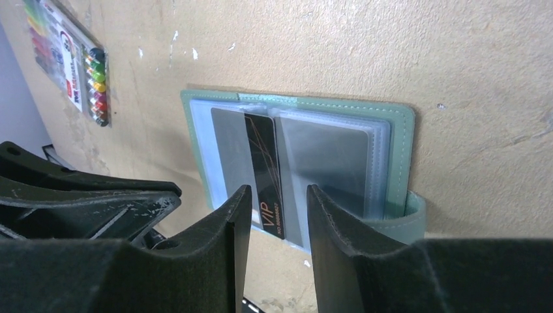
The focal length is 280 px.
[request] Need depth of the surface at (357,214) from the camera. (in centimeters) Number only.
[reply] 15.2
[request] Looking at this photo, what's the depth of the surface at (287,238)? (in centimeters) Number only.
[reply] 19.2
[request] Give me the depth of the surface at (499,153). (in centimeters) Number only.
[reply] 10.6
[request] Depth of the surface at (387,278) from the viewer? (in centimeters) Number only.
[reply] 4.4
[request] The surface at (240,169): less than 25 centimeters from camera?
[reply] yes
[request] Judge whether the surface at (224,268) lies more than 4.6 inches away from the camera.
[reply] no
